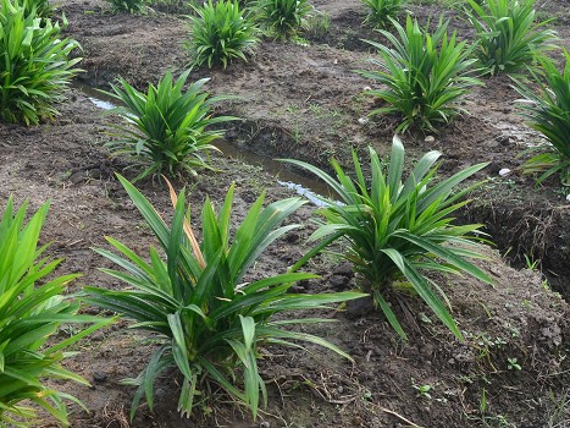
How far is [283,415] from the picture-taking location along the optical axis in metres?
2.91

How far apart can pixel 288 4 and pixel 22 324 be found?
622cm

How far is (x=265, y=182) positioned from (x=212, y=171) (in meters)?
0.39

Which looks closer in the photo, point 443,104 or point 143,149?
point 143,149

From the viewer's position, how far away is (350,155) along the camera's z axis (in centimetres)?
559

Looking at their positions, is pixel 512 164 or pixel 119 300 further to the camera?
pixel 512 164

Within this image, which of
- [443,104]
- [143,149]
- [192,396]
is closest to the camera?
[192,396]

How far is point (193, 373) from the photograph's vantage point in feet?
9.18

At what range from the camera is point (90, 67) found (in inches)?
291

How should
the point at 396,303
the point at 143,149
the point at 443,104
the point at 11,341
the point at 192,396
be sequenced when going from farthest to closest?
the point at 443,104, the point at 143,149, the point at 396,303, the point at 192,396, the point at 11,341

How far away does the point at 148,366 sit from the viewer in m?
2.73

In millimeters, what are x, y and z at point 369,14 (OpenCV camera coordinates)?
(966, -2323, 8515)

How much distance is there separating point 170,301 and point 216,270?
218 mm

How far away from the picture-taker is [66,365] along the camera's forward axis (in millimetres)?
3055

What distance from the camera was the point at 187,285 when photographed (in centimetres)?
284

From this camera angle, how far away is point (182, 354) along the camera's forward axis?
8.44 ft

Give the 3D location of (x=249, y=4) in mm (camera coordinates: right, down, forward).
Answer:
(-485, -2780, 9554)

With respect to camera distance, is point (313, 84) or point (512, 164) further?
point (313, 84)

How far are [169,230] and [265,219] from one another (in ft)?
1.56

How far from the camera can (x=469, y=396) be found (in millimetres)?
3333

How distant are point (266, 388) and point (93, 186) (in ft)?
7.50

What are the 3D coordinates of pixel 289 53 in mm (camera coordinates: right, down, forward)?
(40, -1670, 7507)

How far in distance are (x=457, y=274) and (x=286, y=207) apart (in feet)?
3.78
